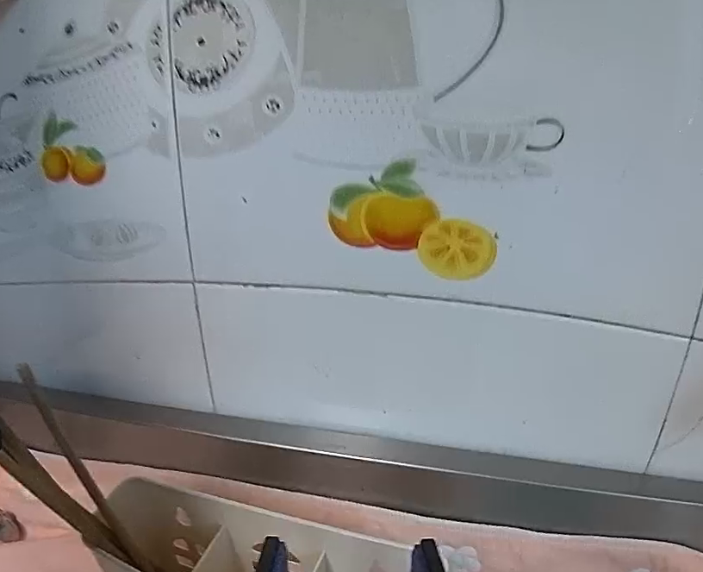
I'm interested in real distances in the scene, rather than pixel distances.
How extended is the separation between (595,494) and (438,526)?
11.4 cm

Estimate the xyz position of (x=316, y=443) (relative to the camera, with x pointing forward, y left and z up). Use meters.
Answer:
(0.362, 0.025, -0.111)

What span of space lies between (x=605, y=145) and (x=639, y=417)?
0.582ft

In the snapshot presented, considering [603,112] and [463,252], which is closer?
[603,112]

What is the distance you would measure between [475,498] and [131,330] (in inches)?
11.26

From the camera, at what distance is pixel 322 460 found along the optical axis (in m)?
0.36

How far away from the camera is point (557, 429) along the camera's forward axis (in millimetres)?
328

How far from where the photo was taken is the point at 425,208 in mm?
301

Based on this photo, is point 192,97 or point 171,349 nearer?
point 192,97

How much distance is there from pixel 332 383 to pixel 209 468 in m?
0.12

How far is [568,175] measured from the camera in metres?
0.27

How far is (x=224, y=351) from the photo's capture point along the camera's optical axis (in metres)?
0.37

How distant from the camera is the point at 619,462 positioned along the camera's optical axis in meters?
0.32

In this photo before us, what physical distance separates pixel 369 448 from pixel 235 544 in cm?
11.9

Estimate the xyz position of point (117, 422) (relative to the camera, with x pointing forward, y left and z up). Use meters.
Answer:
(0.396, 0.193, -0.104)

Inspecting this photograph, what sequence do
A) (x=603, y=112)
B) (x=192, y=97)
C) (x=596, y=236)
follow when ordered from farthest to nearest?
(x=192, y=97) → (x=596, y=236) → (x=603, y=112)

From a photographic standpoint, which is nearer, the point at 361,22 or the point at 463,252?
the point at 361,22

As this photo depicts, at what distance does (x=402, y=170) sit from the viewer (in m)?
0.30

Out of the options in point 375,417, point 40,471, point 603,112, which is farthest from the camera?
point 375,417

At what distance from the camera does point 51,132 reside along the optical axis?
33.9 centimetres

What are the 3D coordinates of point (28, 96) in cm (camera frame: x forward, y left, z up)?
(33.1, 23.6, 16.0)

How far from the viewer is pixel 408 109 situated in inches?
11.14
